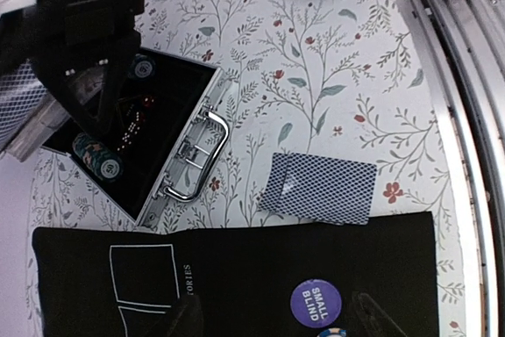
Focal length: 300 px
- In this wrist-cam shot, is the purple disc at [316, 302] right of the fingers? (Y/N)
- Y.
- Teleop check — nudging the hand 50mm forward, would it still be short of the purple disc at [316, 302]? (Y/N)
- Y.
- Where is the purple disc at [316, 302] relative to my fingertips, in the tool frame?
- 37mm to the right, 134mm down, 102mm forward.
